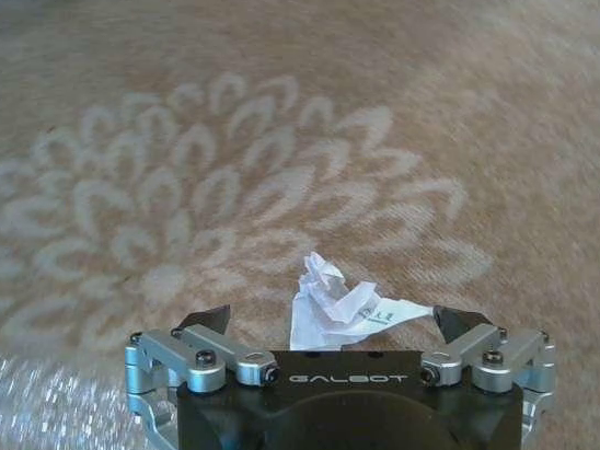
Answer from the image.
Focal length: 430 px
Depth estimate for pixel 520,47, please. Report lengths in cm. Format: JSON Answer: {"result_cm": 40}
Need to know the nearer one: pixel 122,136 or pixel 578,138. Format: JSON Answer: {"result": "pixel 578,138"}
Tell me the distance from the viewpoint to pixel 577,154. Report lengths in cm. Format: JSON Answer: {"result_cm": 33}
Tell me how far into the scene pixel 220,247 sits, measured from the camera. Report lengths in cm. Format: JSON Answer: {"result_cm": 32}
